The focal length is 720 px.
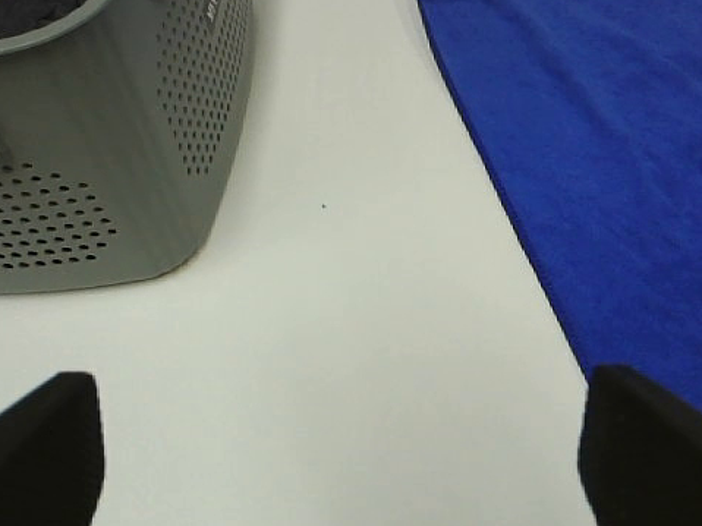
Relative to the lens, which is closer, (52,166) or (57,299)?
(52,166)

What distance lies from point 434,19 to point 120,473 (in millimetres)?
423

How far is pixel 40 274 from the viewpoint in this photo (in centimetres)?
44.7

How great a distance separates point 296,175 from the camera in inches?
20.03

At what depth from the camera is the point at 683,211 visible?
44.5 cm

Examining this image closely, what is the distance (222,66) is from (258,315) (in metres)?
0.18

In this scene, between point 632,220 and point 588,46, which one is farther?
point 588,46

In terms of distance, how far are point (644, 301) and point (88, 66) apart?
317mm

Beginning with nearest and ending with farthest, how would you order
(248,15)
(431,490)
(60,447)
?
(60,447) < (431,490) < (248,15)

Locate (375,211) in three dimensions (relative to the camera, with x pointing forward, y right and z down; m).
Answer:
(0.479, 0.017, -0.034)

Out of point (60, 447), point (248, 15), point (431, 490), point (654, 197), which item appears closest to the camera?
point (60, 447)

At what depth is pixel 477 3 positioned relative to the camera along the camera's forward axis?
60.4 cm

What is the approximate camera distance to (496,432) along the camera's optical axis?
14.88 inches

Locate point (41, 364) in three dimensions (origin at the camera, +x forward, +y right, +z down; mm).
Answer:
(439, -186, 61)

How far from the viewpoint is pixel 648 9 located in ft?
1.87

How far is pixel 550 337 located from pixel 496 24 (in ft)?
0.96

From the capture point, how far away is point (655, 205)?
0.45 metres

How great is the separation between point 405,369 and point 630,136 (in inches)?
8.97

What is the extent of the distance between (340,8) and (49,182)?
0.34 m

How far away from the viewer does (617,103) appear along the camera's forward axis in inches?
19.98

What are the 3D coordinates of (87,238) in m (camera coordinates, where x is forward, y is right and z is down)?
(0.418, -0.153, -0.015)

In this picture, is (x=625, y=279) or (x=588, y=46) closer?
(x=625, y=279)

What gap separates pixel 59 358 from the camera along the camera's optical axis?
44.0cm
